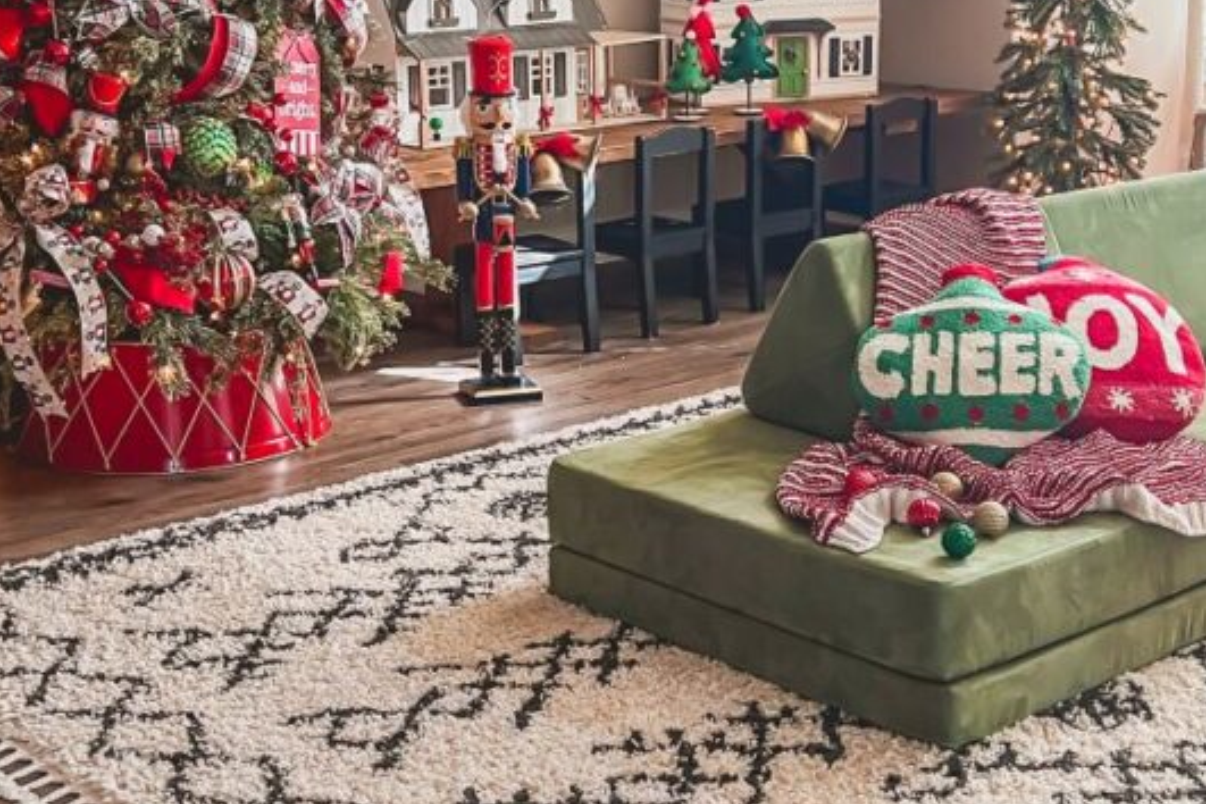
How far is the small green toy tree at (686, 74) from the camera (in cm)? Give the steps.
Endpoints: (691, 37), (682, 110)
Actual size ≈ 21.0 cm
Size in pixels = √((691 − 682)² + (110 − 37)²) = 74 px
Focal length ≈ 2070 px
Distance from the camera = focal length × actual size / size in pixels = 2070 × 21.0 / 74 = 587.4 cm
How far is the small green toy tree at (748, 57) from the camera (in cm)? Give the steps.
Endpoints: (755, 17), (746, 98)
Actual size ≈ 23.8 cm
Size in pixels = √((755 − 746)² + (98 − 17)²) = 81 px
Distance from the camera = focal length × actual size / size in pixels = 2070 × 23.8 / 81 = 608.2 cm
